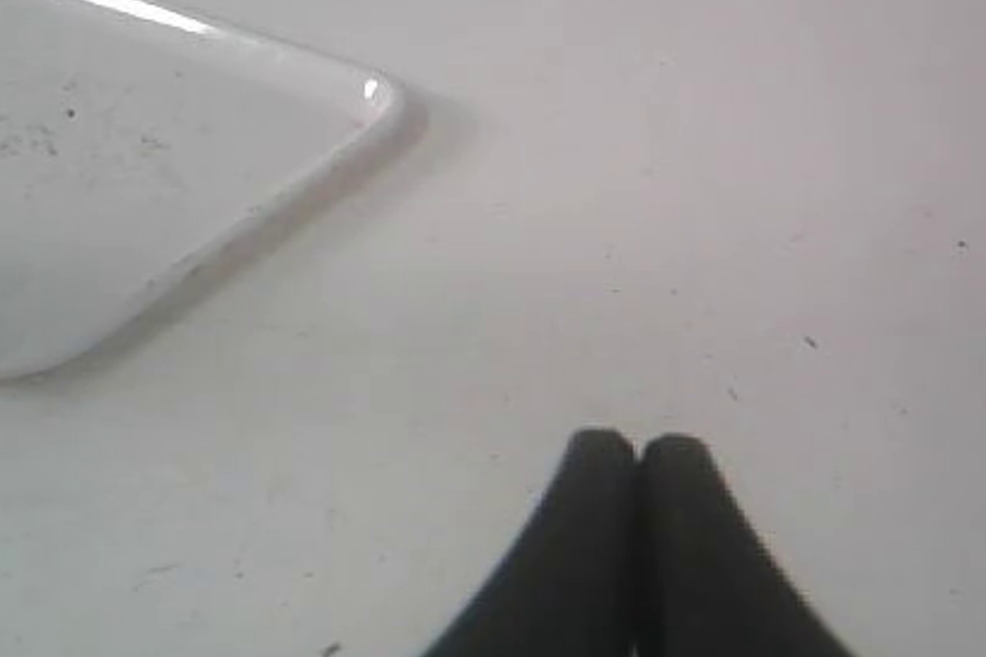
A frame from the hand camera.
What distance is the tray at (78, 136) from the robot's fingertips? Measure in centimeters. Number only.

39.2

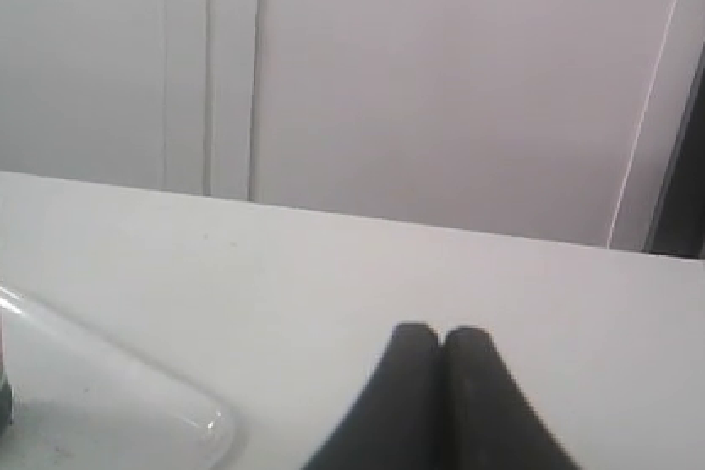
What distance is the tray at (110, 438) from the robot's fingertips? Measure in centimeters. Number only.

43.2

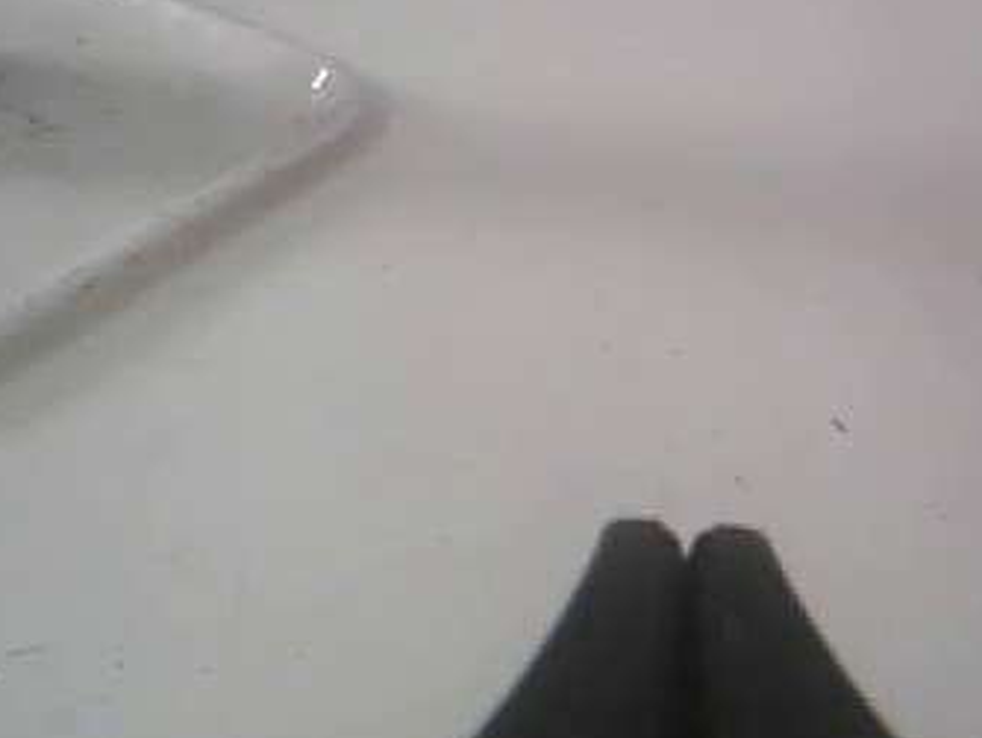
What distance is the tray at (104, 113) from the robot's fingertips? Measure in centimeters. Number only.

37.7

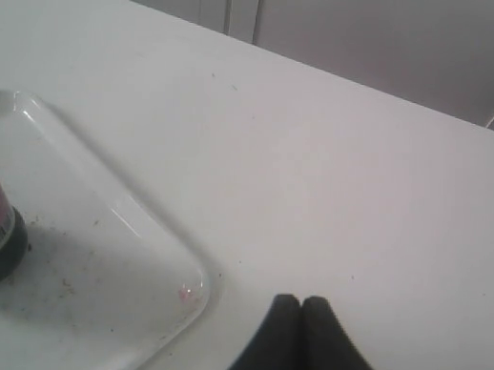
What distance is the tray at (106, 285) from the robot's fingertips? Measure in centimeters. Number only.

24.7

